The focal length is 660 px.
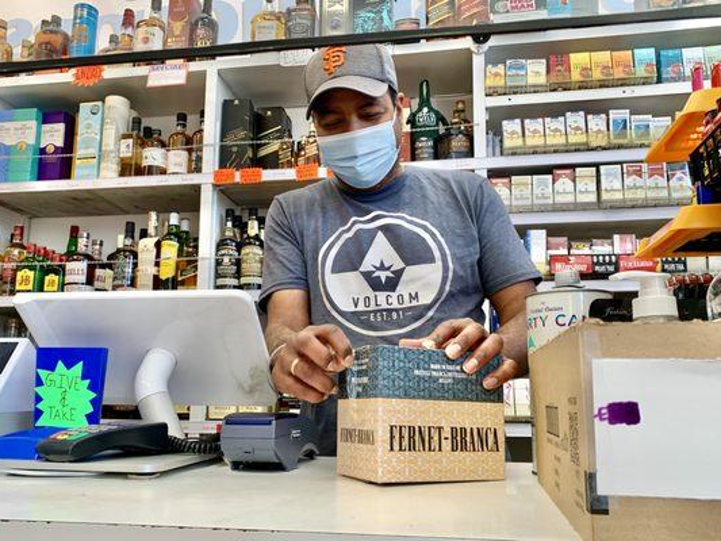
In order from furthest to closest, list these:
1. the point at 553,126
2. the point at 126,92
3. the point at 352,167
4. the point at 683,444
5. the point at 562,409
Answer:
the point at 126,92 → the point at 553,126 → the point at 352,167 → the point at 562,409 → the point at 683,444

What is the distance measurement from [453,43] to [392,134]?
3.89 ft

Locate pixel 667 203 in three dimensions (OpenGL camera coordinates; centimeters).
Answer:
(104, 23, -226)

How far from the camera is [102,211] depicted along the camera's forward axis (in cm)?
295

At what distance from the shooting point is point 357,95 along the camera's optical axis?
137cm

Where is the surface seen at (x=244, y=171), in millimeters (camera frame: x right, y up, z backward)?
(-432, 369, -2435)

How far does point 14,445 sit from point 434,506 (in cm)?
58

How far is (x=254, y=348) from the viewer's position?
1046mm

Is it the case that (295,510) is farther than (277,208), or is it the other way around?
(277,208)

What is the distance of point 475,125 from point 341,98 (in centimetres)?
113

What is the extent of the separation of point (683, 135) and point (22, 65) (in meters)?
1.18

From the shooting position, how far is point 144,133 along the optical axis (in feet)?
9.06

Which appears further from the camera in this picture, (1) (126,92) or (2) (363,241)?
(1) (126,92)

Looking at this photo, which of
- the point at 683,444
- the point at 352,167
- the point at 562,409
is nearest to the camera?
the point at 683,444

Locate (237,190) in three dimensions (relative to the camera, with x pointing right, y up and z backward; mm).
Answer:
(-494, 323, -2635)

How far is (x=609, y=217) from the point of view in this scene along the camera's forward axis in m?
2.29

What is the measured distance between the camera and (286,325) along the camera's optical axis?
1.41m

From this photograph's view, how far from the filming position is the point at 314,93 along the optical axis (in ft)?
4.47

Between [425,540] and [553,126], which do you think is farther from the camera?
[553,126]

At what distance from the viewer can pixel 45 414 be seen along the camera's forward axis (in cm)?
98

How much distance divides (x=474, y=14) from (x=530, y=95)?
4.83ft

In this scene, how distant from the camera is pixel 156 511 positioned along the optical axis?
0.54 metres

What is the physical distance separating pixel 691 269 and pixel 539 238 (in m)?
0.50
